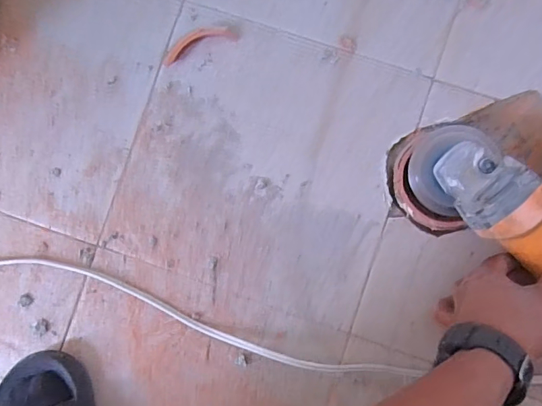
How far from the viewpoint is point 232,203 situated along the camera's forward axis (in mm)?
501

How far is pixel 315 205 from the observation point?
49.5 cm

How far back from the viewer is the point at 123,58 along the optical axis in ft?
1.70

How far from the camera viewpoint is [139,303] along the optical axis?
1.642 ft

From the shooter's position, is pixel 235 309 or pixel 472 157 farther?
pixel 235 309

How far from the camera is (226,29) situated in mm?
506

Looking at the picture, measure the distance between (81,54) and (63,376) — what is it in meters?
0.36

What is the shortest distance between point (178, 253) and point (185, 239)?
0.70 inches

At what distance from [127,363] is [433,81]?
1.537 ft

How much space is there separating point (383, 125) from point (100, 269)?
0.36 metres

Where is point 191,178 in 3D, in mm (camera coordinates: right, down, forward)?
(-91, -28, 507)

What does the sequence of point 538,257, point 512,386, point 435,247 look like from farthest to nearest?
point 435,247 > point 538,257 > point 512,386

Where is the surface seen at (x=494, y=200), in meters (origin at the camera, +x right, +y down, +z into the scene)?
(0.204, -0.002, 0.406)

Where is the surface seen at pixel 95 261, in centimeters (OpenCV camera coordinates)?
(-20.0, 6.7, 50.5)

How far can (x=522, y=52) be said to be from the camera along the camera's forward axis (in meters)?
0.50

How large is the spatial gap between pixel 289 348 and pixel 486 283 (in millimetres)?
215

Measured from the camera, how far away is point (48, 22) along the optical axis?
52.7 cm

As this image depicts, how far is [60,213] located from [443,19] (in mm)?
494

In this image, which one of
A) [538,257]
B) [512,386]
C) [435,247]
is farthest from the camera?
[435,247]

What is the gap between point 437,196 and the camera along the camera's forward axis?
496 millimetres

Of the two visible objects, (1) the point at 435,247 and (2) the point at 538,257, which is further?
(1) the point at 435,247

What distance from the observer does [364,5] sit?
50.9cm

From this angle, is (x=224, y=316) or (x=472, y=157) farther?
(x=224, y=316)
